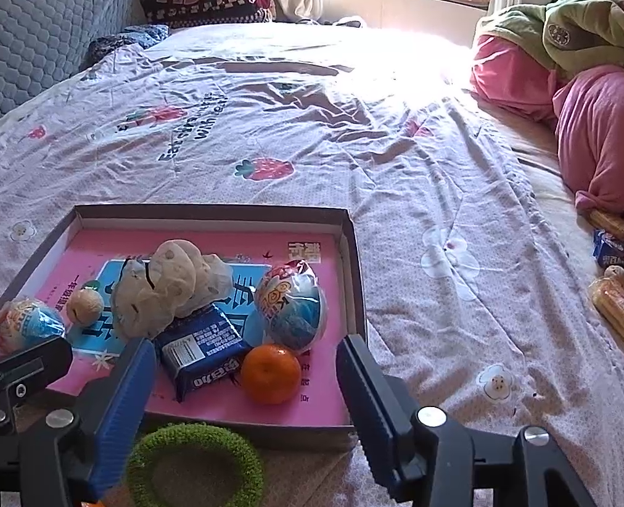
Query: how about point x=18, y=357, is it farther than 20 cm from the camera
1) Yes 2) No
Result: 2
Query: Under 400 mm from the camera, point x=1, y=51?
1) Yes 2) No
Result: 2
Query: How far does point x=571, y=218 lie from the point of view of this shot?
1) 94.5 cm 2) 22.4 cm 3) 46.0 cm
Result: 3
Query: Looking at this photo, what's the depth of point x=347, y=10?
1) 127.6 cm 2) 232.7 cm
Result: 2
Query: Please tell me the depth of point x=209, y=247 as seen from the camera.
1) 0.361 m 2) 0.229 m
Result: 1
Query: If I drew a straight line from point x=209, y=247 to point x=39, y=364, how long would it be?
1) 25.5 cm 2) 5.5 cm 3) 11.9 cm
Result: 1
